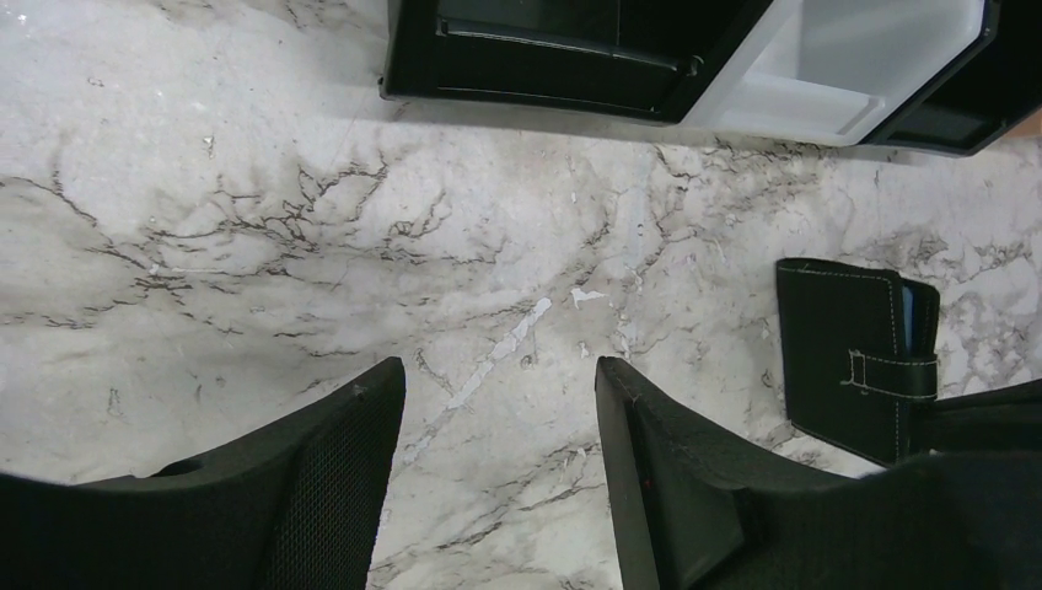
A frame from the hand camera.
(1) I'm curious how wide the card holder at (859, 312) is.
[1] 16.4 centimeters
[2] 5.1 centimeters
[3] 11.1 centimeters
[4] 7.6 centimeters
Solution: [4] 7.6 centimeters
